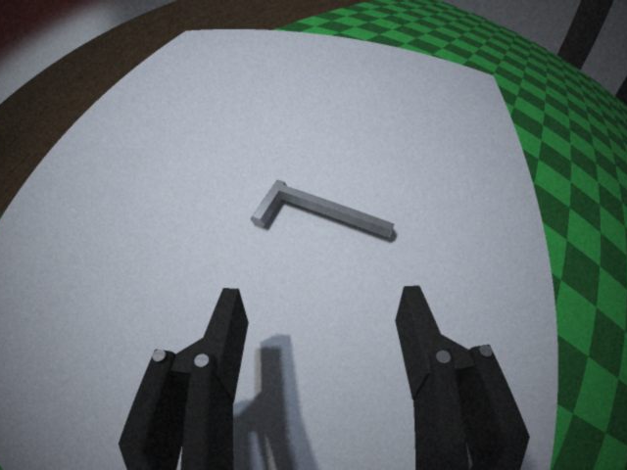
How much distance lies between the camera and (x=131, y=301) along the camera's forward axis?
14.5 centimetres

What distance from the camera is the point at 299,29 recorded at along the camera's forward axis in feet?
1.136

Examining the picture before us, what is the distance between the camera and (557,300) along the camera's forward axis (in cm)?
14.8

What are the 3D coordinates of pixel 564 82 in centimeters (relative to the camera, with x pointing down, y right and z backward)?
(-27.2, 44.1, -35.3)

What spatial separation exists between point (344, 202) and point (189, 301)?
0.107 m

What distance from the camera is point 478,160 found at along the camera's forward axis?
0.211m

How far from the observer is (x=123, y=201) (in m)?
0.182

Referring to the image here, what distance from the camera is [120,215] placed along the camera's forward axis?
17.5 cm

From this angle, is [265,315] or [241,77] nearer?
[265,315]

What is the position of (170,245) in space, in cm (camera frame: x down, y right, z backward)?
(0.6, -8.4, -16.4)

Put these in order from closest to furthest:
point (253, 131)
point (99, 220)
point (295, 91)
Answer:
point (99, 220)
point (253, 131)
point (295, 91)

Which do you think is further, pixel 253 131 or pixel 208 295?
pixel 253 131

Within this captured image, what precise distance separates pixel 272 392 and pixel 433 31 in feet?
1.704

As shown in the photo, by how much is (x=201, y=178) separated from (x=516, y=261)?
0.215m

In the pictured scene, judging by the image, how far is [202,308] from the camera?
14.5 centimetres

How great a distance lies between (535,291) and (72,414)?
28.1cm

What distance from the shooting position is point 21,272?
148 millimetres

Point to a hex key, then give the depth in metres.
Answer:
(318,208), 0.172 metres
